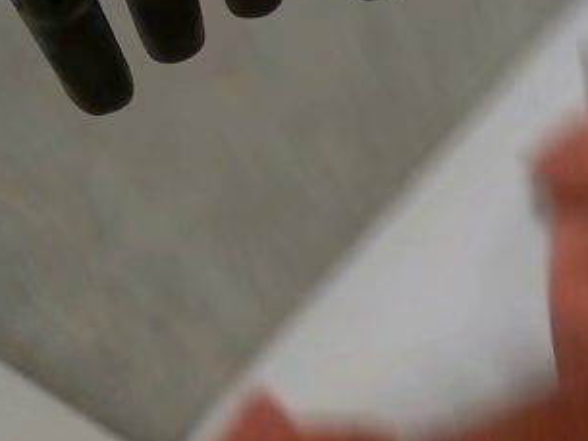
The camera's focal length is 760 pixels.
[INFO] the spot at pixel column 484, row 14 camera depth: 584 millimeters
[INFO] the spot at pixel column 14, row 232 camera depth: 559 millimeters
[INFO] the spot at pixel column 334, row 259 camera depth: 600 millimeters
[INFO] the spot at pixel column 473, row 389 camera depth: 335 millimeters
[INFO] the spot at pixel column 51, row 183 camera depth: 557 millimeters
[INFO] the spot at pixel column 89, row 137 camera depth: 556 millimeters
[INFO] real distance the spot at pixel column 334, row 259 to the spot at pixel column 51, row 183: 212 millimeters
